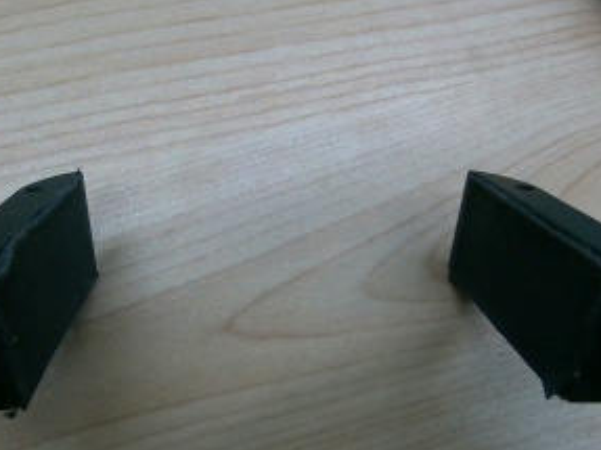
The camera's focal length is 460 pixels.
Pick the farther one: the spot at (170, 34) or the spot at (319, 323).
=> The spot at (170, 34)
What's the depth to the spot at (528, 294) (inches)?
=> 3.1 inches
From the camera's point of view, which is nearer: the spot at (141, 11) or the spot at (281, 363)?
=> The spot at (281, 363)
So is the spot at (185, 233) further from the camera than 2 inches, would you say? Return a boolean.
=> True
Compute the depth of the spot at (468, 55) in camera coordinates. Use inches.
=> 5.3 inches
